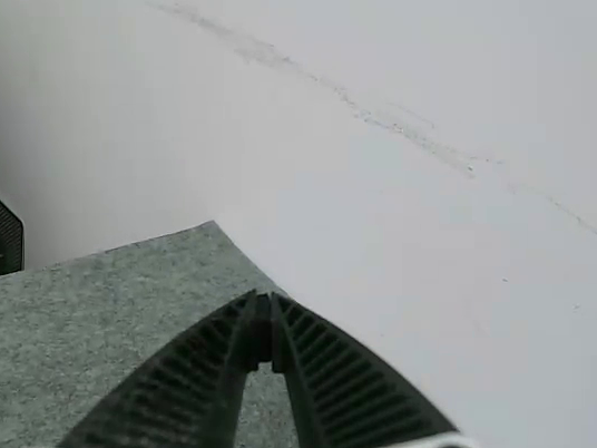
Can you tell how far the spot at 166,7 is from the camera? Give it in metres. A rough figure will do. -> Maybe 0.44 m.
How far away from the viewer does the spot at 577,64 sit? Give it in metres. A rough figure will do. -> 0.24 m from the camera.
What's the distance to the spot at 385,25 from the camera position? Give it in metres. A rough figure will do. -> 0.30 m or so.
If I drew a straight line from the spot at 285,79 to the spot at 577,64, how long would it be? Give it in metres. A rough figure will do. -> Roughly 0.19 m in a straight line.
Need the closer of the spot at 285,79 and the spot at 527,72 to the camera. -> Pretty sure it's the spot at 527,72.
